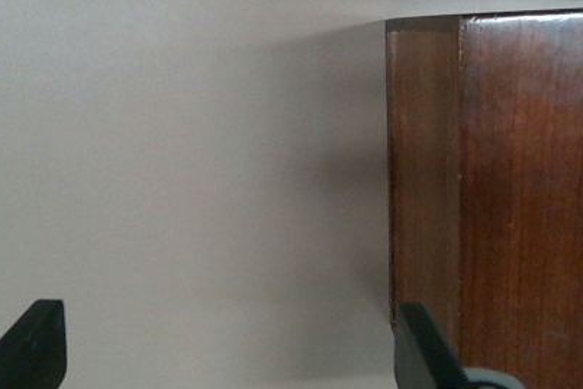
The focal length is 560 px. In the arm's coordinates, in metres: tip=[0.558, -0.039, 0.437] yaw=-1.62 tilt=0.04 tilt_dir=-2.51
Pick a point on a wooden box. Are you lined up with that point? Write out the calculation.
Wooden box: pixel (559, 135)
Spot straight below the gripper: (246, 129)
Offset right in the image ~ 0.224 m
Offset up in the image ~ 0.019 m
Image right, in the arm's axes = (cos(yaw), sin(yaw)) = (cos(-1.62), sin(-1.62)) = (-0.049, -0.999)
Image up, in the arm's axes = (-sin(yaw), cos(yaw)) = (0.999, -0.049)
Move = offset right * image right + offset up * image up = 0.224 * (-0.049, -0.999) + 0.019 * (0.999, -0.049) = (0.008, -0.225) m
Target = tip + move = (0.558, -0.039) + (0.008, -0.225) = (0.566, -0.264) m
Length of the move = sqrt(0.008**2 + (-0.225)**2) = 0.225 m
Lined up (within 0.02 m)? 0.225 >= 0.02, so no
